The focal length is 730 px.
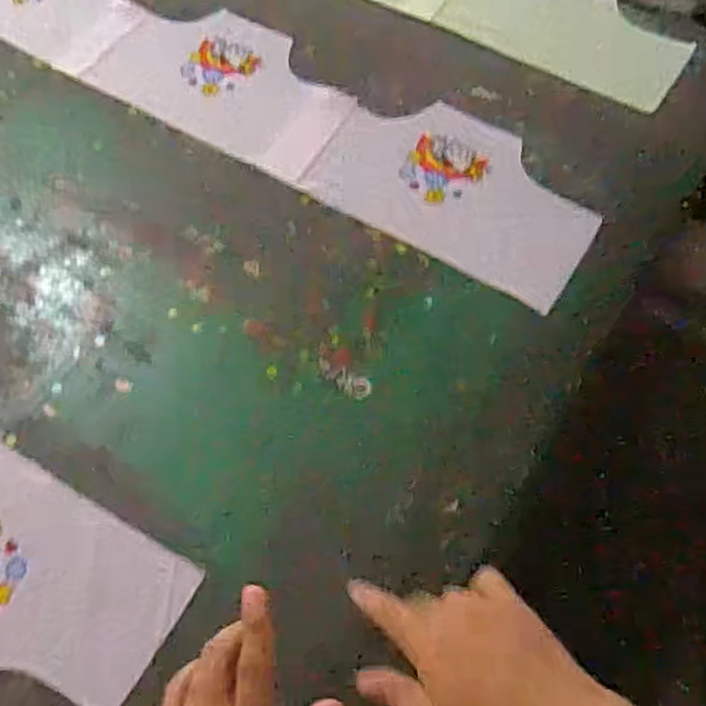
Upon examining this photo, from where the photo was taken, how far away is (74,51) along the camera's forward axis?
32.78 inches

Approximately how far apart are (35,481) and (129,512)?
3.40 inches

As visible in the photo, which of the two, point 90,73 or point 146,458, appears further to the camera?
point 90,73

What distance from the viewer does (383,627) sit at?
479 mm

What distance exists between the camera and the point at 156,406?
0.638 metres

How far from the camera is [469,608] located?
465 millimetres

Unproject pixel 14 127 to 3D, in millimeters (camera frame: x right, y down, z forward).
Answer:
(-361, -241, 795)

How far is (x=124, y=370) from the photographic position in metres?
0.656

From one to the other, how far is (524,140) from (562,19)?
0.545ft

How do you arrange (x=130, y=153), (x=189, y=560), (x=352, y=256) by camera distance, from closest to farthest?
(x=189, y=560) → (x=352, y=256) → (x=130, y=153)

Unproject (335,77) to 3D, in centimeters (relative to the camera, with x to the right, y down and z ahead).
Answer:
(-1.9, -29.5, 79.1)

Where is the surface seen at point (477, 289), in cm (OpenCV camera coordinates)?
(11.5, -5.9, 67.2)

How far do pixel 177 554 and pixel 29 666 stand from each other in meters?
0.131

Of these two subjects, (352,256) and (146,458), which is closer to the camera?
(146,458)

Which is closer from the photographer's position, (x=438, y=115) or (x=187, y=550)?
(x=187, y=550)

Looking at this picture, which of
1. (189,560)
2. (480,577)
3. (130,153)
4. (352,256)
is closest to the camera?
(480,577)

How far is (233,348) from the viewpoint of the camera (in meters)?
0.659

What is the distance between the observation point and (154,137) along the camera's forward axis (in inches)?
30.44

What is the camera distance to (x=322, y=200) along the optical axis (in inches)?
28.51

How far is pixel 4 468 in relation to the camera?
62.1 cm

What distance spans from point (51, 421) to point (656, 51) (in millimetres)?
702

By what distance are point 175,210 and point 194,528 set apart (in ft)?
1.039

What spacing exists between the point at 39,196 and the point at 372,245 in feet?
1.133
